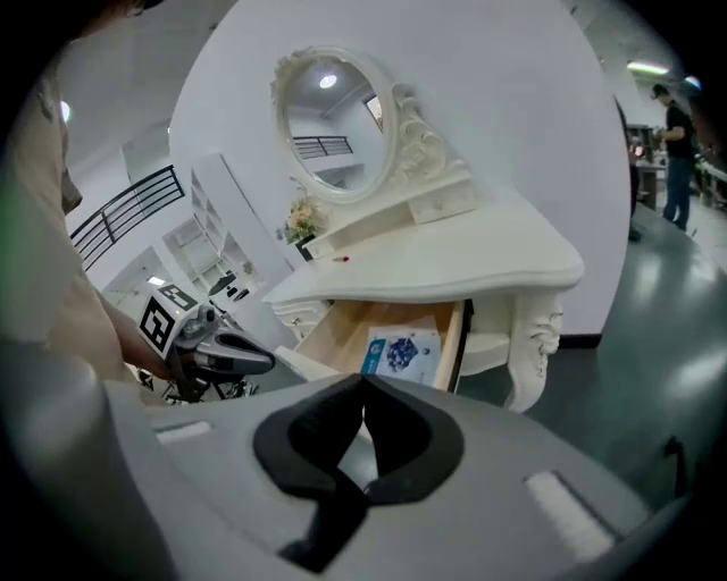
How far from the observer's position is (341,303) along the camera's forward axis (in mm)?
461

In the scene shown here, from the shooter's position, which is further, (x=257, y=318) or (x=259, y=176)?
(x=257, y=318)

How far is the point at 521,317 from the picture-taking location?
0.688ft

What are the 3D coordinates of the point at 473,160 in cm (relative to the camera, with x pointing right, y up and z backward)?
(31.2, 37.5, -38.6)

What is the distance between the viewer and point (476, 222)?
0.342 meters

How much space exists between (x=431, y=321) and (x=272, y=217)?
1.208 meters

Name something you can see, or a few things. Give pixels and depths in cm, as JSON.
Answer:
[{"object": "drawer", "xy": [341, 329], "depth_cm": 44.7}]

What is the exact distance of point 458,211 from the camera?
1.280ft

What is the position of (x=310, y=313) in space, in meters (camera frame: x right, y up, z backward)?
(-0.174, -0.080, -0.520)

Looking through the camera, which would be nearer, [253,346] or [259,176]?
[253,346]

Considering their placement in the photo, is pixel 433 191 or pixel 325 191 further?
pixel 325 191

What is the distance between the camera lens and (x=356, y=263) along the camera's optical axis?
1.591ft

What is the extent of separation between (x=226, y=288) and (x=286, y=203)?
1610 mm

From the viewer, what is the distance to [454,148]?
38.7 centimetres

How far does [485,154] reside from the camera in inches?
14.14

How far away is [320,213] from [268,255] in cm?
73.4

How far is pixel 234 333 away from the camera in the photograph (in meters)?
0.208

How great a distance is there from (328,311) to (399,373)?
23.3 centimetres
